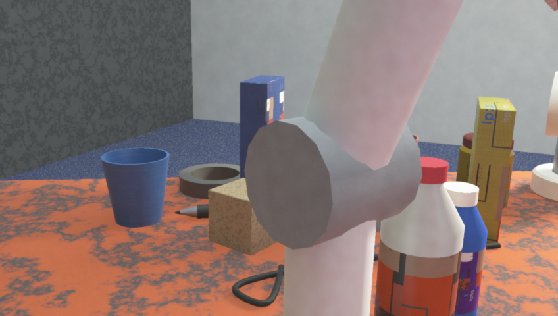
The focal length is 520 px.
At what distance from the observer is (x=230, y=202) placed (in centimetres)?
59.3

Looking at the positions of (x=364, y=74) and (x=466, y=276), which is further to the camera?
(x=466, y=276)

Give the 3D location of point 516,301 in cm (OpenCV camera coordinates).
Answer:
(23.0, 14.0, 50.5)

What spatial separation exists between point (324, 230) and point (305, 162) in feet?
0.116

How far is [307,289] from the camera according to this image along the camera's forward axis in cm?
29.8

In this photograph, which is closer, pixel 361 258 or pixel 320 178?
pixel 320 178

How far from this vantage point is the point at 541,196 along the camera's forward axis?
807 millimetres

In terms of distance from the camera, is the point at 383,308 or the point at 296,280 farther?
the point at 383,308

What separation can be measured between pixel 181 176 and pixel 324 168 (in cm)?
57.2

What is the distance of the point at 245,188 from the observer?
0.617 metres

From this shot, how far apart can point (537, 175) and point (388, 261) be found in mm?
528

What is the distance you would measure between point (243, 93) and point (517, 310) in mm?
419

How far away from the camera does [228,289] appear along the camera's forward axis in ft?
1.696

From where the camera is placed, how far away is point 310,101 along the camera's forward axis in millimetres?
278

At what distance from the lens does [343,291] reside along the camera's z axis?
0.295 meters

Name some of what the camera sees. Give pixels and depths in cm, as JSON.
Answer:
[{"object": "box", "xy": [491, 158], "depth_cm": 61.1}, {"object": "bottle", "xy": [421, 251], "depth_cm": 37.9}, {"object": "cup", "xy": [136, 184], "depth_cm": 63.9}]

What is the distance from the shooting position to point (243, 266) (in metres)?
0.566

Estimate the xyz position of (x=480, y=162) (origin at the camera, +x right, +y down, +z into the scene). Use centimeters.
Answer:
(23.8, 0.5, 61.6)
